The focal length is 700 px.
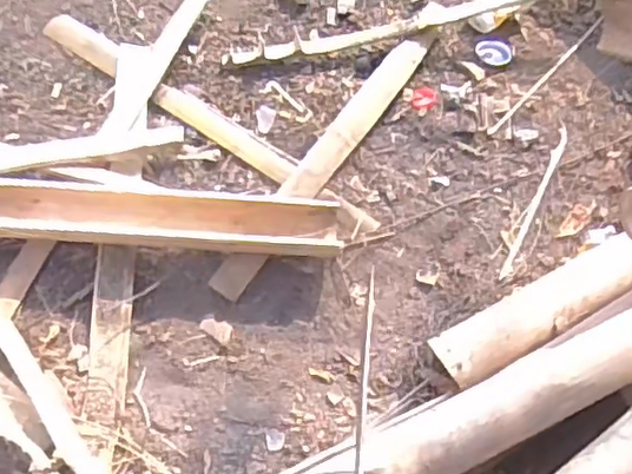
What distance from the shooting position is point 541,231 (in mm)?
868

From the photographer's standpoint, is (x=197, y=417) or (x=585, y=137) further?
(x=585, y=137)

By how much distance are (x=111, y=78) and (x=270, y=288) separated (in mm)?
339

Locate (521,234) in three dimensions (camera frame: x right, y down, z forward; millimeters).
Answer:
(254, -4, 864)

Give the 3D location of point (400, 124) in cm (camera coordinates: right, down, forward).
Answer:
(11.0, -14.7, 91.8)

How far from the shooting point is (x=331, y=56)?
96.8 centimetres

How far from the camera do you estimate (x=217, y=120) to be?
2.912ft

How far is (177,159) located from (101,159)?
0.087m

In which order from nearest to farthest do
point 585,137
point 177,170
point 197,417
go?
point 197,417 → point 177,170 → point 585,137

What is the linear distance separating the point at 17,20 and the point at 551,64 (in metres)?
0.725

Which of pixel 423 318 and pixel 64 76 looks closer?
pixel 423 318

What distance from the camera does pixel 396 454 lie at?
22.68 inches

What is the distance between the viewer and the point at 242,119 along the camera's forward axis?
2.953ft

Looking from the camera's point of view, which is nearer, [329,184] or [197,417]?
[197,417]

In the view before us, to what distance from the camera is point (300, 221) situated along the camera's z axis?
81.3cm

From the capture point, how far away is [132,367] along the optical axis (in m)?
0.746

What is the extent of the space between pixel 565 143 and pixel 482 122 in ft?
0.369

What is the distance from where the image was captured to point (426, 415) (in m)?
0.611

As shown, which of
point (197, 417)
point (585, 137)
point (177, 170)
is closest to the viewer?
point (197, 417)

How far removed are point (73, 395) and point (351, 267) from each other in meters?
0.329

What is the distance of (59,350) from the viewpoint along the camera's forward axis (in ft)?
2.430

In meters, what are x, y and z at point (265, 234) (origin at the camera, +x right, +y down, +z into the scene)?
(-0.056, -0.003, 0.790)

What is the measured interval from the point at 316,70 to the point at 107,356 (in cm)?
46.5
